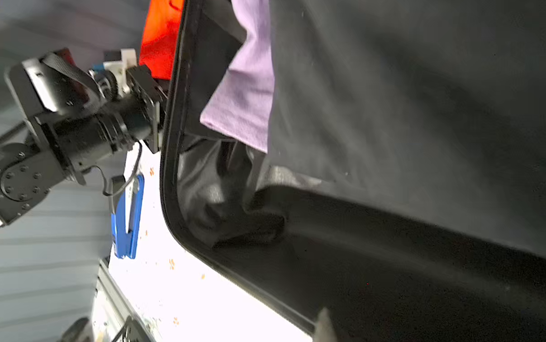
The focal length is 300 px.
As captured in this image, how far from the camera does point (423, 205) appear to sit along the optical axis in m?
0.164

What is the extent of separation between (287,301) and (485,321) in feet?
0.346

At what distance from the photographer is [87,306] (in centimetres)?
66.6

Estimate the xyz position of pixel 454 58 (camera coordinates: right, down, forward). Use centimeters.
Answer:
(7.6, -4.6, 15.1)

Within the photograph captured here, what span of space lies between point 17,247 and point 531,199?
73.8 centimetres

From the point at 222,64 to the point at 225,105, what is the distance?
1.85 inches

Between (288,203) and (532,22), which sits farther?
(288,203)

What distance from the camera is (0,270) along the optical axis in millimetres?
512

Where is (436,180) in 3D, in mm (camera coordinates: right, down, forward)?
(70, 4, 156)

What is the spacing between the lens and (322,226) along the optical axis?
26.7cm

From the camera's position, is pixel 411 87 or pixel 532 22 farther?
pixel 411 87

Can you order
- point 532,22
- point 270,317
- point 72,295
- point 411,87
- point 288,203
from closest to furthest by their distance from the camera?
point 532,22
point 411,87
point 288,203
point 270,317
point 72,295

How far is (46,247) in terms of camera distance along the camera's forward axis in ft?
1.863

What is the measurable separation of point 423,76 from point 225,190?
180 millimetres

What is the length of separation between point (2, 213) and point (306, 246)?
0.290 metres

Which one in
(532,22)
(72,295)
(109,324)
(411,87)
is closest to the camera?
(532,22)

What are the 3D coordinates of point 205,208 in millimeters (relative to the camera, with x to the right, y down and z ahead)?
(-65, 32, 279)

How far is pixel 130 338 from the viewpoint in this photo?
0.515 m

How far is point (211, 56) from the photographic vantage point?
28.3 cm

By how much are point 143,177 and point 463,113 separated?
1.685ft

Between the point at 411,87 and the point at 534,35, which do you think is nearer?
the point at 534,35

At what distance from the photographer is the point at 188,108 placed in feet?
0.902

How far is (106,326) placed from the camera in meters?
0.599
